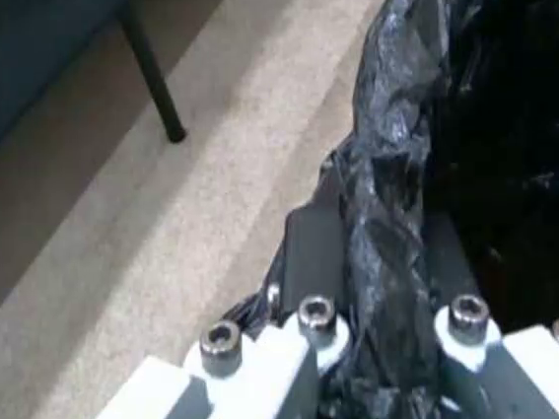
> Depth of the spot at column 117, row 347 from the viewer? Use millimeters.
About 579 mm
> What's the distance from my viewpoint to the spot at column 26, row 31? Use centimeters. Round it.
About 50 cm
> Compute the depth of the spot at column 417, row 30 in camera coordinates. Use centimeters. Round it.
About 12 cm
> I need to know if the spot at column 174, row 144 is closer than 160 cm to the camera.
Yes
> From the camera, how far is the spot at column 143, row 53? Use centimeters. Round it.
About 69 cm
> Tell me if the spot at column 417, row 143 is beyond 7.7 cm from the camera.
Yes
